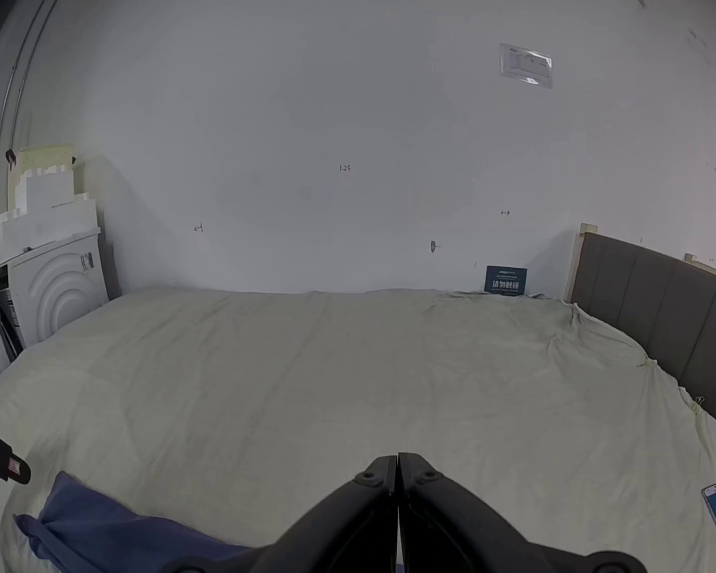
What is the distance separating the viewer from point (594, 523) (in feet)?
0.667

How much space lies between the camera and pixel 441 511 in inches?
2.30

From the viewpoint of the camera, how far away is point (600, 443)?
12.66 inches

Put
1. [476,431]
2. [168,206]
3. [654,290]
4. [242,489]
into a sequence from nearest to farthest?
[242,489] → [476,431] → [654,290] → [168,206]

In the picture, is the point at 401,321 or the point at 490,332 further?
the point at 401,321

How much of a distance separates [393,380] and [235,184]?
3.282ft

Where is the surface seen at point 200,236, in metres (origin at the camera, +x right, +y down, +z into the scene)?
(-0.690, -0.232, 1.192)

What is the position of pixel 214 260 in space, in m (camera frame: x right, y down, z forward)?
(-0.626, -0.128, 1.214)

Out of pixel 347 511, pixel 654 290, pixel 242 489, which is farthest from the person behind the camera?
pixel 654 290

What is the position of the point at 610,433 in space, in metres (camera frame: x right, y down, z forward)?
(0.426, 0.241, 0.332)

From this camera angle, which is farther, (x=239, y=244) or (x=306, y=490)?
(x=239, y=244)

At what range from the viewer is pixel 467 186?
1020 mm

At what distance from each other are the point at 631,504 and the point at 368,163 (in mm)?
1171

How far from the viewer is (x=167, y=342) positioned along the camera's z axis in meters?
0.713

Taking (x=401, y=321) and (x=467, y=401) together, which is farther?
(x=401, y=321)

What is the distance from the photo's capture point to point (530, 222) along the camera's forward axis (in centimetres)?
102.2

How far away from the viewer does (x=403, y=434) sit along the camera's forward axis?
1.359ft

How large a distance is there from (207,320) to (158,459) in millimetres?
565

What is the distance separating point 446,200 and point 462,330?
0.531 meters

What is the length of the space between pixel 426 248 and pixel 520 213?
0.405 metres

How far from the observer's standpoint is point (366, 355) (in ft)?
2.136

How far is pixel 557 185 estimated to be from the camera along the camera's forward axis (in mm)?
961

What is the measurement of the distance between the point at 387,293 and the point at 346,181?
0.443 m
